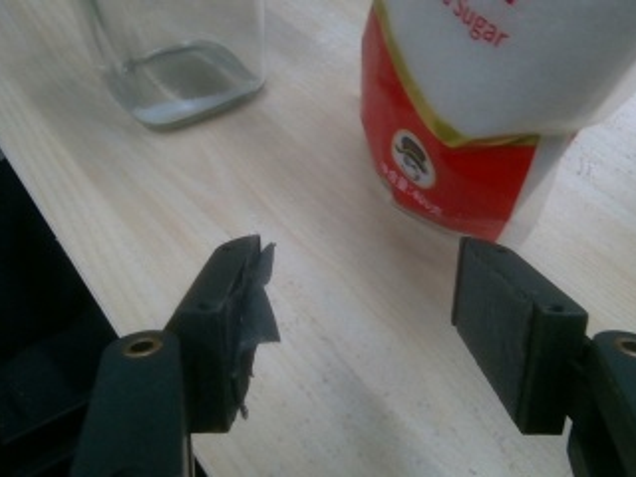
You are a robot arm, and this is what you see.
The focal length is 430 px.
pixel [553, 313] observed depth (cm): 6.9
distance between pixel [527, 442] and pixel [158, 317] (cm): 13.1
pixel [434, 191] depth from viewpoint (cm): 15.4
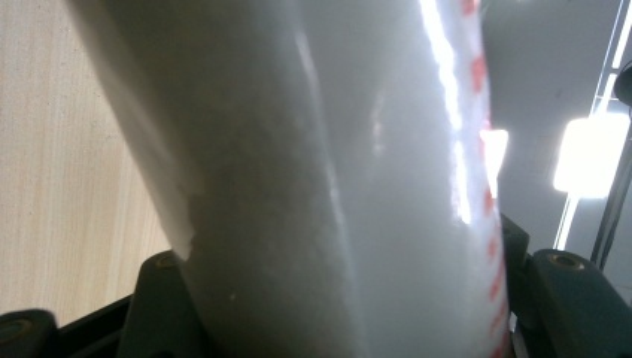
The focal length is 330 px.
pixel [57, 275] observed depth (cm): 19.7
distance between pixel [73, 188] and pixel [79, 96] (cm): 5.5
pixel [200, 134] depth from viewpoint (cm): 5.0
